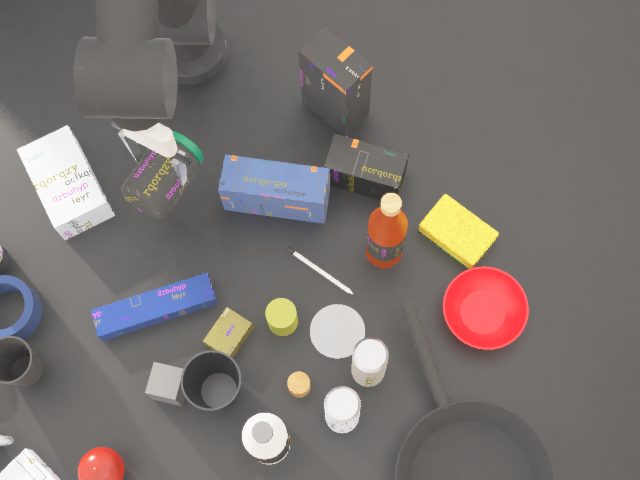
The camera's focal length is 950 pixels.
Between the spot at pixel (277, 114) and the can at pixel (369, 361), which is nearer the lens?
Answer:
can at pixel (369, 361)
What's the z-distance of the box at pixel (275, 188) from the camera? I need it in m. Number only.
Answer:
1.51
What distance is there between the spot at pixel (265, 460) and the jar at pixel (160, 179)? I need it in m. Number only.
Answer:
0.45
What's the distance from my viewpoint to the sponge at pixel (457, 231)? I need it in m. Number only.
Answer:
1.55
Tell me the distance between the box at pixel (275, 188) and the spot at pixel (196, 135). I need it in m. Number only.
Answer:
0.22
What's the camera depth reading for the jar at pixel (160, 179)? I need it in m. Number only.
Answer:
1.43
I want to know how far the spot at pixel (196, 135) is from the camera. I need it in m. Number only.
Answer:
1.64
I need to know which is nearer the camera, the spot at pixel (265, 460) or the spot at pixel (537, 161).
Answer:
spot at pixel (265, 460)
